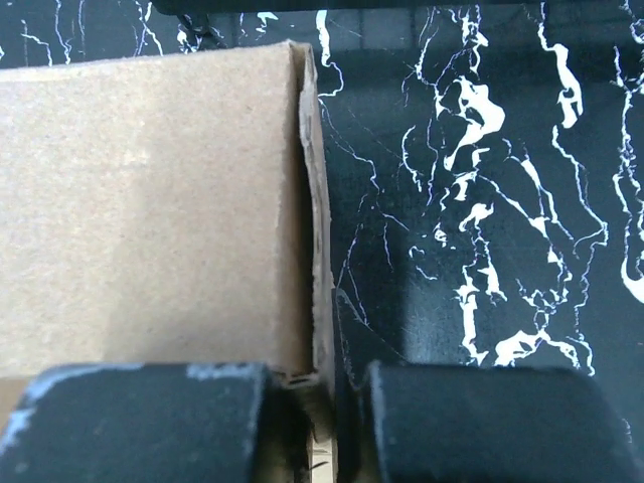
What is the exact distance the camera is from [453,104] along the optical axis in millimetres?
237

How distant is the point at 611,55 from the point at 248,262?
0.27m

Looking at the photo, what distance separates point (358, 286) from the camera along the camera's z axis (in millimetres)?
229

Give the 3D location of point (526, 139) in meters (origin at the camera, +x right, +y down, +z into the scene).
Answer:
(0.118, -0.063, 0.231)

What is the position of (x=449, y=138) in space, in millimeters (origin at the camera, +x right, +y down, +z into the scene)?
(74, -64, 234)

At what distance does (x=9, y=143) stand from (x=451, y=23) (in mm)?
244

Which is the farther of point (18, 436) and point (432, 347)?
point (432, 347)

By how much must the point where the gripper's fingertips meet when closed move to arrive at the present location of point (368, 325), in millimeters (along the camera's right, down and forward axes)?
(26, 26, 77)

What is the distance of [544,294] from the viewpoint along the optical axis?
22.0cm

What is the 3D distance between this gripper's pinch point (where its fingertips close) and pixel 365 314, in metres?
0.08

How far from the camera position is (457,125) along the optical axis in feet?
0.77

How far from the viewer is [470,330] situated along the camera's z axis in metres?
0.22

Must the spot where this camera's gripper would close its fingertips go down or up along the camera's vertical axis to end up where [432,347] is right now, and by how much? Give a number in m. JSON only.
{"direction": "down", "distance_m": 0.038}

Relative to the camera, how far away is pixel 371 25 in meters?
0.25

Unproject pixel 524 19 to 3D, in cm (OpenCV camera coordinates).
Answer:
(12.2, -13.9, 23.9)

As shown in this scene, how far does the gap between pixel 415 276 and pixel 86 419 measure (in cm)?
20.8

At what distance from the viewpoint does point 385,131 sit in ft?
0.78

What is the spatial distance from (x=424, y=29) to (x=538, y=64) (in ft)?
0.24

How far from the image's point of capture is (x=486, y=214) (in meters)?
0.23

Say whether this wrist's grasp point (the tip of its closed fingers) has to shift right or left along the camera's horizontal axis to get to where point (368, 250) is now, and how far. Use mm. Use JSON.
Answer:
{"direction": "right", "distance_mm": 27}

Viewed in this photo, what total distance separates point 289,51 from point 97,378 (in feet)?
0.29

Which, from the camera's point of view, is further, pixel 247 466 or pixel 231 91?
pixel 231 91

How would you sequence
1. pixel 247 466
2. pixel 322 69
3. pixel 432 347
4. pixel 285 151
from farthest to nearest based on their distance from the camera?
1. pixel 322 69
2. pixel 432 347
3. pixel 285 151
4. pixel 247 466

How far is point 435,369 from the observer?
0.112ft

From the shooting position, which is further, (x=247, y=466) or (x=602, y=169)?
(x=602, y=169)

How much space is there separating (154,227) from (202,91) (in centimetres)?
3.9

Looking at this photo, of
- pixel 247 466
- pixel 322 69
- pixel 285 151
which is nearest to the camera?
pixel 247 466
